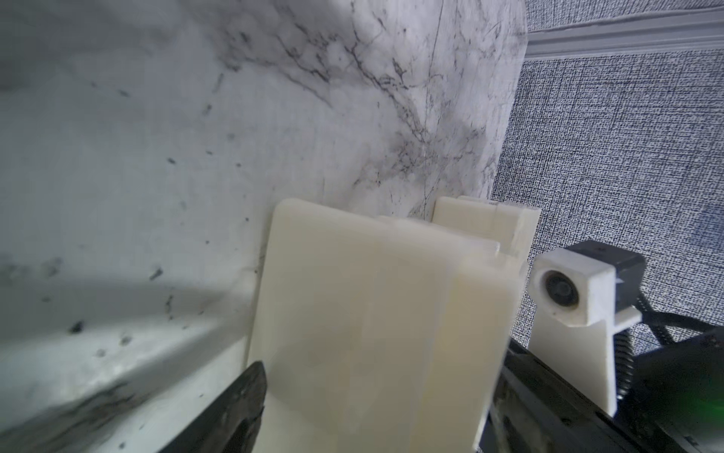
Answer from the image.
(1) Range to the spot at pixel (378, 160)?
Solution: Roughly 13.7 cm.
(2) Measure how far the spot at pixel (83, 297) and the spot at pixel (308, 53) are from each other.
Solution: Roughly 8.7 cm.
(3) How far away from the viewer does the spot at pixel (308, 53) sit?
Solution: Roughly 8.6 cm.
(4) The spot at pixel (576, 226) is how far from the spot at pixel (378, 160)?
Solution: Roughly 55.9 cm.
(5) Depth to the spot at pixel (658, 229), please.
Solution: Roughly 44.8 cm.
